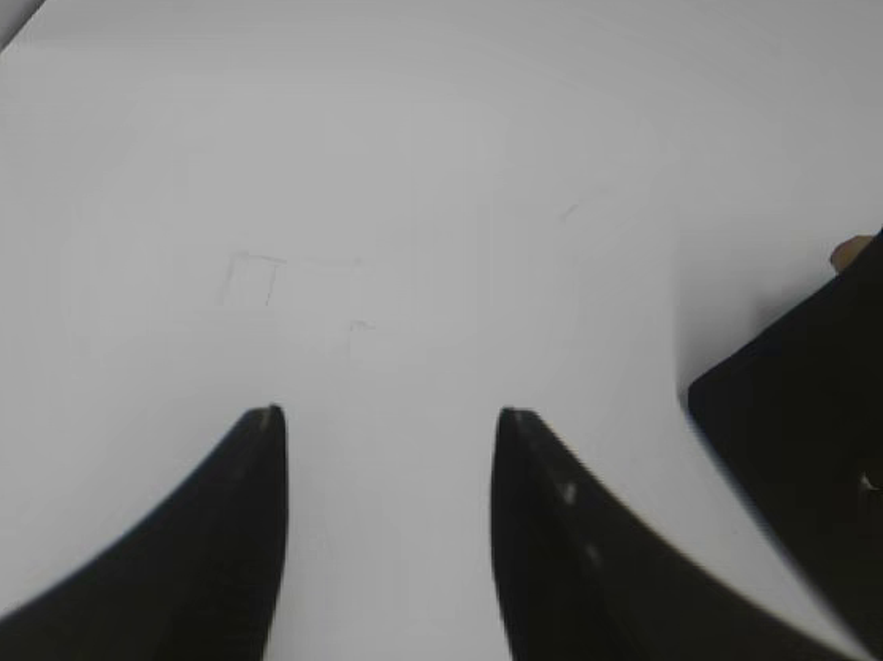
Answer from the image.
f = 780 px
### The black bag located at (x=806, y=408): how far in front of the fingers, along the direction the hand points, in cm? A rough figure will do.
~18 cm

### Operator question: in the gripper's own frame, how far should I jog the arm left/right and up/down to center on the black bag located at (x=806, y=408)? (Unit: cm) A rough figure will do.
17 cm to the right; 10 cm down

